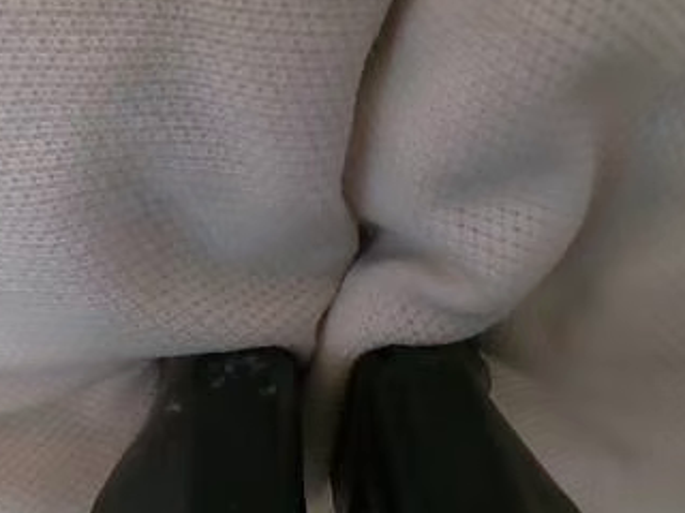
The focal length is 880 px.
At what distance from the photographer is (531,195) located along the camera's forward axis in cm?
7.0

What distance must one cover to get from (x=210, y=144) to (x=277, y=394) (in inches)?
0.80

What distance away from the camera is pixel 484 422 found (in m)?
0.067

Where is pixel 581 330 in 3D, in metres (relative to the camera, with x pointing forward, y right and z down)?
(0.086, 0.023, 0.007)

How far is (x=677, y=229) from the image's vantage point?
7.7 cm

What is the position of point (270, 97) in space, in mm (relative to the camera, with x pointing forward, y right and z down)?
(62, -5, -11)

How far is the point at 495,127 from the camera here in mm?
65

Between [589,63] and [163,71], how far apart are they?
0.098ft

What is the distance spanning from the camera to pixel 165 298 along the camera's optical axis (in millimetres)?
71

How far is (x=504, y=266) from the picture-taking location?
0.073m

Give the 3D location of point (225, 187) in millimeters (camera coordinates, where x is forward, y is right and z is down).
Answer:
(68, -9, -5)

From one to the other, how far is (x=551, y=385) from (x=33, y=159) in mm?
57

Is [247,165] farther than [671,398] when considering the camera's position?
No

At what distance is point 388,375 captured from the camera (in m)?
0.070

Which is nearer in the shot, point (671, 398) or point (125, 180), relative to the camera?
point (125, 180)

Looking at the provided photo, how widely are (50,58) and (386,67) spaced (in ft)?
0.081

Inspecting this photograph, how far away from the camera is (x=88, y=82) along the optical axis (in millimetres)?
59

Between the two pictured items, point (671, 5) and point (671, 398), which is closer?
point (671, 5)

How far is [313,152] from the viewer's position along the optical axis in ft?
0.217

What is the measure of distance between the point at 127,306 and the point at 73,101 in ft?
0.061
